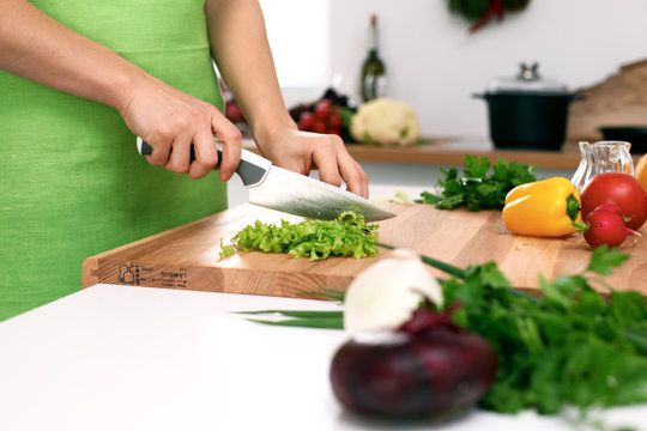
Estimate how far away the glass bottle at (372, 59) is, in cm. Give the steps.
Endpoints: (375, 14), (368, 101)
True span ≈ 38.4 cm
Apparent span = √((375 - 368)² + (101 - 14)²) = 87 px
Focal length ≈ 750 px
Distance = focal length · true span / apparent span = 750 · 38.4 / 87 = 331.0 cm
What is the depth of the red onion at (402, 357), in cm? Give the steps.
Endpoints: (330, 362), (496, 362)
True span ≈ 11.2 cm
Apparent span = 496 - 330 = 166 px
Distance = focal length · true span / apparent span = 750 · 11.2 / 166 = 50.6 cm
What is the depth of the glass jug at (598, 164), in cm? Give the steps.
Endpoints: (573, 174), (634, 174)
True span ≈ 11.2 cm
Apparent span = 634 - 573 = 61 px
Distance = focal length · true span / apparent span = 750 · 11.2 / 61 = 137.7 cm
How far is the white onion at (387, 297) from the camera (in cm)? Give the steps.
Endpoints: (344, 328), (440, 283)
True span ≈ 8.6 cm
Apparent span = √((440 - 344)² + (328 - 283)²) = 106 px
Distance = focal length · true span / apparent span = 750 · 8.6 / 106 = 60.8 cm
